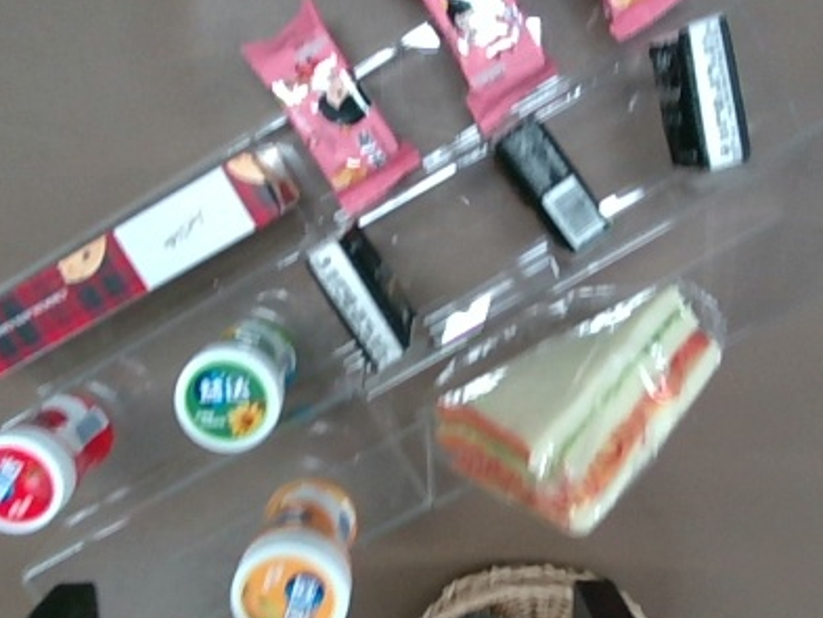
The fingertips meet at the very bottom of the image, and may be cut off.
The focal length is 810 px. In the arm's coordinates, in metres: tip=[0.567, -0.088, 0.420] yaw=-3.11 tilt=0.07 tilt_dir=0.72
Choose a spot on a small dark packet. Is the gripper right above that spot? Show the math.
Small dark packet: at (532, 158)
Going straight down, the gripper lands at: (408, 308)
Gap right in the image ≈ 0.068 m
Gap up in the image ≈ 0.083 m
Image right, in the arm's axes = (cos(yaw), sin(yaw)) = (cos(-3.11), sin(-3.11)) = (-1.000, -0.032)
Image up, in the arm's axes = (-sin(yaw), cos(yaw)) = (0.032, -1.000)
Move = gap right · image right + gap up · image up = 0.068 · (-1.000, -0.032) + 0.083 · (0.032, -1.000) = (-0.065, -0.085) m
Goal = tip + move = (0.567, -0.088) + (-0.065, -0.085) = (0.502, -0.173) m
Length of the move = √((-0.065)² + (-0.085)²) = 0.107 m
Lined up (within 0.02 m)? 0.107 ≥ 0.02, so no
